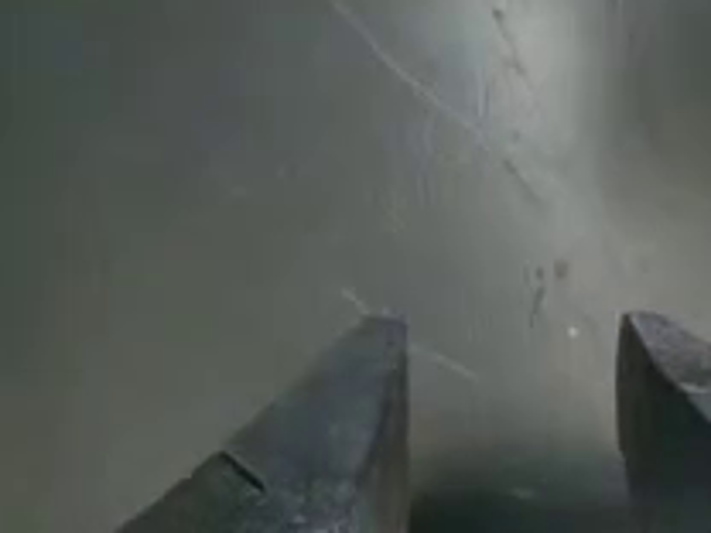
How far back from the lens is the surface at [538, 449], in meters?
0.289 m.
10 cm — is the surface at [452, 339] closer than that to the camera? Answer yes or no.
No.
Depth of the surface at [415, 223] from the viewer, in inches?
11.3 in.
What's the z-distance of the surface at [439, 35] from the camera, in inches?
10.7 in.
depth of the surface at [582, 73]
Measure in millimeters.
263 mm.
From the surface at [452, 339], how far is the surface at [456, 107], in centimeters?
6.0 cm.
